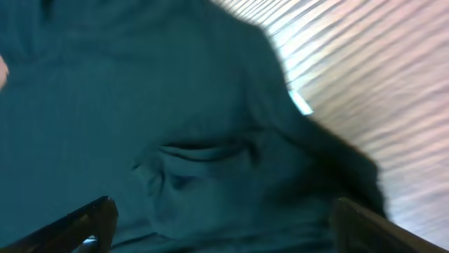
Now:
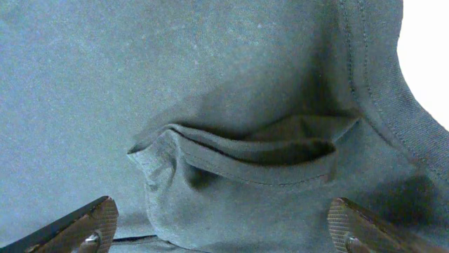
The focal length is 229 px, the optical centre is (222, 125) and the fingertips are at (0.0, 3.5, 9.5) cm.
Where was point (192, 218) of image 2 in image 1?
[179, 215]
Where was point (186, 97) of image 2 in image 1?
[167, 128]
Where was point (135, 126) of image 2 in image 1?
[136, 151]
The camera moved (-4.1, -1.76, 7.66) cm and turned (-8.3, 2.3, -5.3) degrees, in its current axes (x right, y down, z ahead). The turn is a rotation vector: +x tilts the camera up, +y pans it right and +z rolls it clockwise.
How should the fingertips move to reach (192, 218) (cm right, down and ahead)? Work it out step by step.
Same point in image 1: (179, 215)
Lens distortion: small
With the camera's turn undone = (179, 215) rotated by (8.3, -2.3, 5.3) degrees = (165, 175)
Parallax in y = 175 − 218 = -43 px
Pixels from centre = 175 − 125 = 50 px
Depth = (focal length × move down − pixels from centre × move ahead) ÷ parallax = (229 × (-1.76) − 50 × 7.66) ÷ (-43) = (-403.04 − 383) ÷ (-43) = -786.04 ÷ (-43) = 18.3 cm
Right of the camera = (x − centre x) × depth ÷ focal length = (192 − 222) × 18.3 ÷ 229 = -2.4 cm
Down from the camera = (y − centre y) × depth ÷ focal length = (218 − 125) × 18.3 ÷ 229 = 7.4 cm
Offset = (right, down, depth) − fingertips = (-2.4, 7.4, 18.3) − (0.0, 3.5, 9.5) = (-2.4, 3.9, 8.8) cm
Between the fingers? no
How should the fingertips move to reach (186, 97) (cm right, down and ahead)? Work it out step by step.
Same point in image 1: (167, 128)
Lens distortion: small
With the camera's turn undone = (167, 128) rotated by (8.3, -2.3, 5.3) degrees = (158, 89)
Parallax in x = 158 − 186 = -28 px
Pixels from centre = 158 − 222 = -64 px
Depth = (focal length × move right − pixels from centre × move ahead) ÷ parallax = (229 × (-4.1) − (-64) × 7.66) ÷ (-28) = (-938.9 − (-490.24)) ÷ (-28) = -448.66 ÷ (-28) = 16.0 cm
Right of the camera = (x − centre x) × depth ÷ focal length = (186 − 222) × 16.0 ÷ 229 = -2.5 cm
Down from the camera = (y − centre y) × depth ÷ focal length = (97 − 125) × 16.0 ÷ 229 = -2.0 cm
Offset = (right, down, depth) − fingertips = (-2.5, -2.0, 16.0) − (0.0, 3.5, 9.5) = (-2.5, -5.5, 6.5) cm
Between the fingers? no
